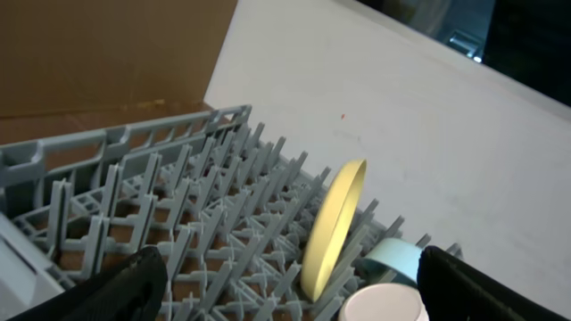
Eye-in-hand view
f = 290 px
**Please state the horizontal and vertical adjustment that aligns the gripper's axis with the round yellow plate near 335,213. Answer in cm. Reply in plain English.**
Aligning the claw with the round yellow plate near 335,213 in the gripper frame takes 4.8 centimetres right and 10.1 centimetres down.

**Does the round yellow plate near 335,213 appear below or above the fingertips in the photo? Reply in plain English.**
The round yellow plate near 335,213 appears above the fingertips in the photo.

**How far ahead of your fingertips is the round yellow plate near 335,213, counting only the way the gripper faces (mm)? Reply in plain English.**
The gripper's remaining advance to be level with the round yellow plate near 335,213 is 166 millimetres.

